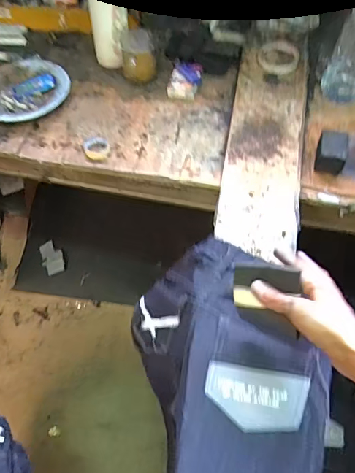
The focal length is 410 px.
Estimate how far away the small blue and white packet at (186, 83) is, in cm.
85.2
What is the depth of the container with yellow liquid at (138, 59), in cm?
84.8
